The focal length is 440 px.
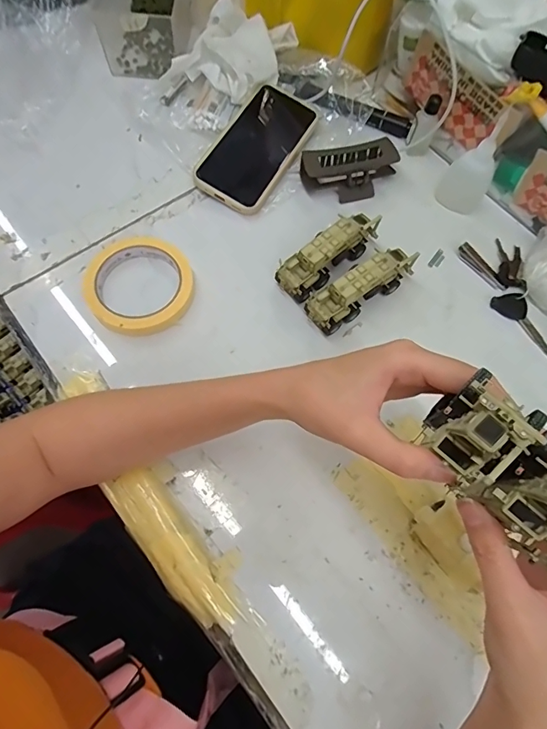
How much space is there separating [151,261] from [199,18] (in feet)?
1.195

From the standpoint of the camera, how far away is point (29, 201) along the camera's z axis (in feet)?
1.465

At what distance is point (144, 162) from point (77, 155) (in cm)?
7.2

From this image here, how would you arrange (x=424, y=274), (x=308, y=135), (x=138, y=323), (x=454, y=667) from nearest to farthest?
(x=454, y=667) < (x=138, y=323) < (x=424, y=274) < (x=308, y=135)

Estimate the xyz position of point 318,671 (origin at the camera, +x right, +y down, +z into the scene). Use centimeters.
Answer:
(3.3, 22.4, 31.7)

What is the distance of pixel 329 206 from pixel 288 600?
1.257 feet

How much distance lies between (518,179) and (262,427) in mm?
371

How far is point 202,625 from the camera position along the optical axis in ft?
1.078

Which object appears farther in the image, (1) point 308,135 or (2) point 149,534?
(1) point 308,135

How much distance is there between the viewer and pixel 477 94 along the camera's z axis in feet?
1.418

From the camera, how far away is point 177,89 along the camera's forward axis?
1.710ft

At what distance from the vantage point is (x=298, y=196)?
476 millimetres

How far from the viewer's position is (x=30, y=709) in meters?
0.203

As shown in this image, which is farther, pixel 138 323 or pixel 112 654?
pixel 138 323

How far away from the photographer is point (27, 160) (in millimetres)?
462

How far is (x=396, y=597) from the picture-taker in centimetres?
33.7

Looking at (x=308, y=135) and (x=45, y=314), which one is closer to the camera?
(x=45, y=314)

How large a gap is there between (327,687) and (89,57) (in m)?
0.694

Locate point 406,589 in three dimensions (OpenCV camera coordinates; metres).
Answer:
(0.103, 0.176, 0.339)

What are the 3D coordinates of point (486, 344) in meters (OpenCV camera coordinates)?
(0.204, -0.019, 0.417)

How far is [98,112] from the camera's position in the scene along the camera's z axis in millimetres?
495

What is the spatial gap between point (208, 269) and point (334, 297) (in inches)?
5.54

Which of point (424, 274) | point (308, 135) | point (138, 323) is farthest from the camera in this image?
point (308, 135)
